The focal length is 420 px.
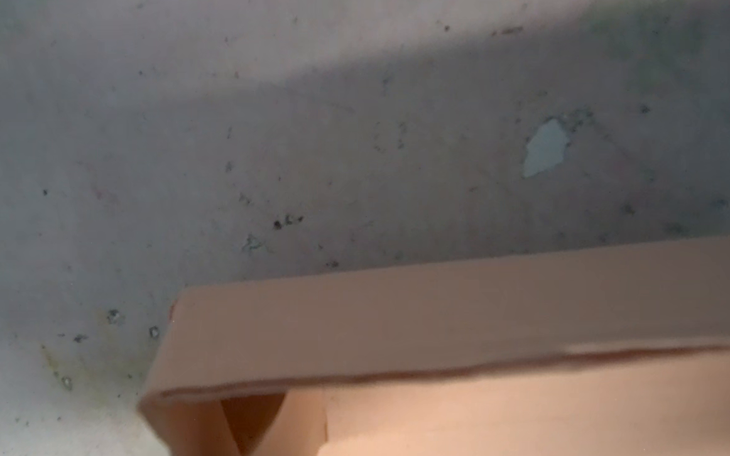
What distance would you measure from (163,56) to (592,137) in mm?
98

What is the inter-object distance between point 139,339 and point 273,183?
5.1cm

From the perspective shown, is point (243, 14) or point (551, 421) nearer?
point (243, 14)

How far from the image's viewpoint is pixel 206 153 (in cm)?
9.3

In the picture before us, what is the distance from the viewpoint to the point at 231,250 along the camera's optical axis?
3.89 inches

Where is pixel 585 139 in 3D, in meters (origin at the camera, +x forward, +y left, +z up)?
(0.114, -0.047, 0.018)

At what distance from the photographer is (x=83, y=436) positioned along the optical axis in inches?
3.87

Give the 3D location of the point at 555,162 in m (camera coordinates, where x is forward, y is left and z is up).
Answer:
(0.113, -0.042, 0.013)

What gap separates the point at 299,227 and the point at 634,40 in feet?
0.265

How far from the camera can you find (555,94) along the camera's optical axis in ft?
0.361

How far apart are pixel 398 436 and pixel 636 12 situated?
0.102 meters

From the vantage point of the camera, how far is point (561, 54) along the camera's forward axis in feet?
0.356

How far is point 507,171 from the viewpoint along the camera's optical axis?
111 millimetres

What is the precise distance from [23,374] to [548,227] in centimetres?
13.8

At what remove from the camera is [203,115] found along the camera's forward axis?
0.092 m

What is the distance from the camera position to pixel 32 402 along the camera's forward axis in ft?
0.306

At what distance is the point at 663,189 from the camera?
0.398ft

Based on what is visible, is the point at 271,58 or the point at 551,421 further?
the point at 551,421

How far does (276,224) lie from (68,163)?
0.165 ft

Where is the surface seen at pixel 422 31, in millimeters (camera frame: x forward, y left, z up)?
(100, -10, 39)

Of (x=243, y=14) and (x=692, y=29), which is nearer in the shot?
(x=243, y=14)
